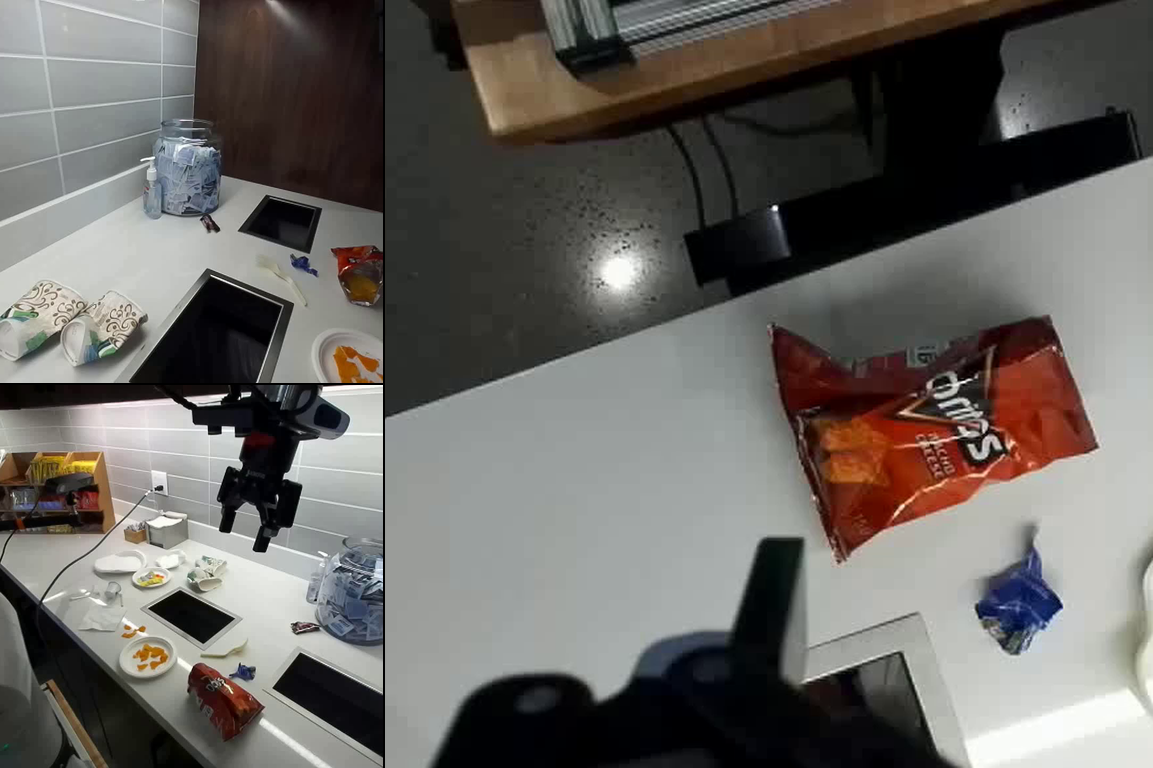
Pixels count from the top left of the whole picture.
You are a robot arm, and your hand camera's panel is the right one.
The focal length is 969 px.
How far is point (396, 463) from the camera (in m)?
0.552
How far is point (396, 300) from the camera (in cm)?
143.6
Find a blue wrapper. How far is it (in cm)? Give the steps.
Pixel: (1019, 605)
Edge pixels: (998, 571), (1053, 620)
Apparent span = sqrt((1053 - 998)**2 + (620 - 571)**2) = 74 px
True span ~ 4.1 cm
Depth = focal length * true span / apparent span = 969 * 4.1 / 74 = 53.7 cm
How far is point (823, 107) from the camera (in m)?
1.432
